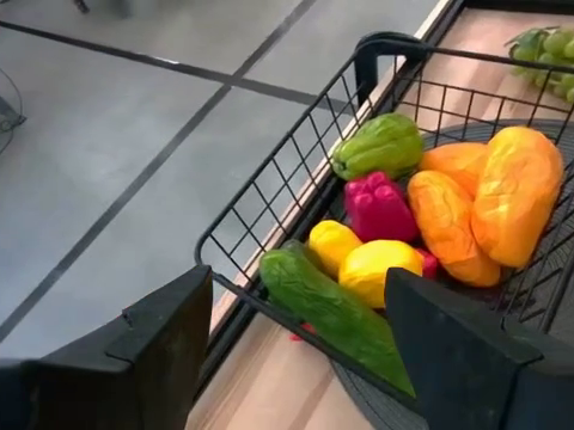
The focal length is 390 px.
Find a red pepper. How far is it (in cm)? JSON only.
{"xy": [379, 206], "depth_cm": 34.6}
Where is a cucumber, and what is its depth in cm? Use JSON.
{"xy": [329, 313], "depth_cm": 28.8}
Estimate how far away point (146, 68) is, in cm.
242.5
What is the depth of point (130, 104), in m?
2.250
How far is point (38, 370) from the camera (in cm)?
3.8
